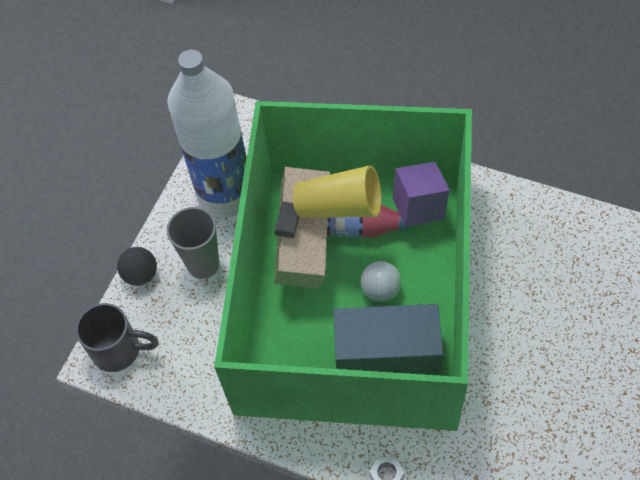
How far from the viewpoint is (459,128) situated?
4.335 feet

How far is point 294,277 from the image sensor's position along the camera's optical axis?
1.282 meters

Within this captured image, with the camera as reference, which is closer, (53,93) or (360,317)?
(360,317)

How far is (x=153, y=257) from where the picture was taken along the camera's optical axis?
53.41 inches

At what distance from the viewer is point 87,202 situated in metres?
2.182

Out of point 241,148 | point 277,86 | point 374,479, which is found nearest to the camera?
point 374,479

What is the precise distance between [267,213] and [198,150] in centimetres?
18.8

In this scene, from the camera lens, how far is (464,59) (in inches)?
91.84

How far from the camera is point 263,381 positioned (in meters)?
1.151

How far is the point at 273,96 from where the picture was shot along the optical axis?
230.8 cm

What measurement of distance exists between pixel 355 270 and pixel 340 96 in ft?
3.307

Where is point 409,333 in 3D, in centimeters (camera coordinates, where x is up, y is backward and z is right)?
(-12.2, -122.9, 11.6)

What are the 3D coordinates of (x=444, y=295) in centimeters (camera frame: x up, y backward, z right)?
(-7.9, -134.0, 17.7)

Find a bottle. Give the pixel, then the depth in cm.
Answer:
(208, 135), 125.0 cm

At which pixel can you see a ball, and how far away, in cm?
(380,281), 129.7 cm

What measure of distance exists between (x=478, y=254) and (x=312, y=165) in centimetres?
28.3

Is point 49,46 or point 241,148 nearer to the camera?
point 241,148

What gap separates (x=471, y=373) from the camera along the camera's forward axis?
1.283 meters

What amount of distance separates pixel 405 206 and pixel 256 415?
0.354 m
